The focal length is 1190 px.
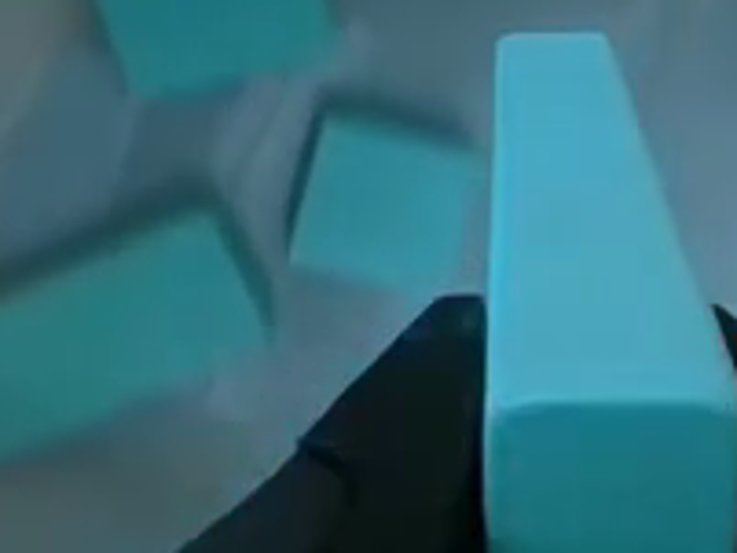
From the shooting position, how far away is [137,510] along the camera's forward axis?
260 millimetres

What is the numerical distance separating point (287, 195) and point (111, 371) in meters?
0.046

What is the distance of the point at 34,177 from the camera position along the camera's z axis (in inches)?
9.12

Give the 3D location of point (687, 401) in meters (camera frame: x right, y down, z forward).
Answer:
(0.019, 0.007, 0.071)

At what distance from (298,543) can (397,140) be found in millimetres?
160

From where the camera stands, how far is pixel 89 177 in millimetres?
232

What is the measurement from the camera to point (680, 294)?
0.275ft

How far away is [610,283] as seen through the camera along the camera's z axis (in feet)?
0.284

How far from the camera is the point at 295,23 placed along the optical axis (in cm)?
20.7

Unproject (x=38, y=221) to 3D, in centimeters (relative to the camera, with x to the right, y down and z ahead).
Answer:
(-6.3, -1.1, 23.4)

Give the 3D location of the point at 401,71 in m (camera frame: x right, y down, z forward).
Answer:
(0.007, -0.040, 0.228)

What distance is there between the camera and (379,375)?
0.292 feet

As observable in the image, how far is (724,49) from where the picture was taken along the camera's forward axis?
9.03 inches

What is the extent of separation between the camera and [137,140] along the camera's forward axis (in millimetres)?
230

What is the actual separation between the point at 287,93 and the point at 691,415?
0.167m

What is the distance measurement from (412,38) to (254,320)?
61 mm
